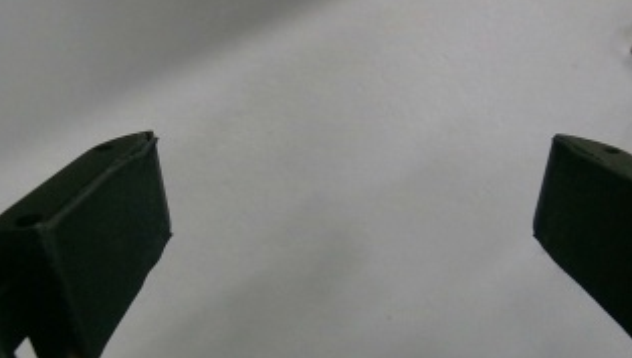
1. Between the point at [237, 87] and the point at [233, 239], how far is it? Give it in mm.
62
2. depth check: the point at [237, 87] beyond the point at [465, 288]?
yep
3. Find the real distance, not the image one, between the point at [465, 288] and the point at [404, 160]. Give it in mm.
49
4. between the point at [71, 350] and the point at [404, 160] which is further from camera
point at [404, 160]
5. Looking at this photo, what's the depth of the point at [404, 306]? Give it in mm.
140
6. If you stretched a string from the point at [404, 306] straight to the point at [150, 106], how long would it be? Give it in mm.
122
7. For this image, is the camera closer to the point at [150, 106] or not, when compared with the point at [233, 239]?
nope
